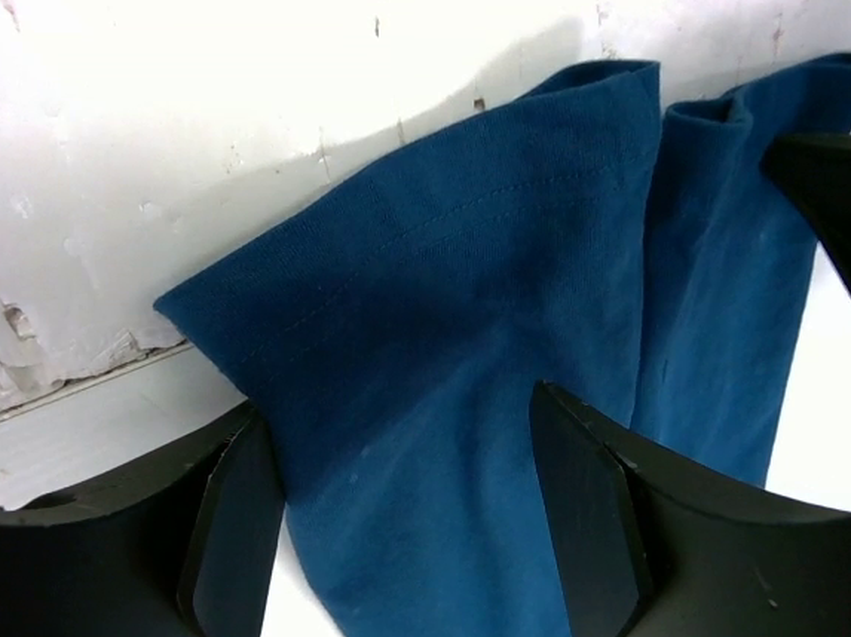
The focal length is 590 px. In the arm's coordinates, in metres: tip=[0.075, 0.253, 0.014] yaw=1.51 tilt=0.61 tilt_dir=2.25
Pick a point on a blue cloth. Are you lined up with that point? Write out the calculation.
Blue cloth: at (495, 259)
Spot straight below the gripper: (406, 390)
Gap right in the image ≈ 0.025 m
Gap up in the image ≈ 0.031 m
Image right, in the arm's axes = (cos(yaw), sin(yaw)) = (cos(1.51), sin(1.51)) = (0.061, 0.998)
Image up, in the arm's axes = (-sin(yaw), cos(yaw)) = (-0.998, 0.061)
Move = gap right × image right + gap up × image up = 0.025 × (0.061, 0.998) + 0.031 × (-0.998, 0.061) = (-0.029, 0.027) m
Goal = tip + move = (0.075, 0.253) + (-0.029, 0.027) = (0.046, 0.280) m
Distance to move = √((-0.029)² + 0.027²) = 0.040 m
Lined up (within 0.02 m)? 0.040 ≥ 0.02, so no
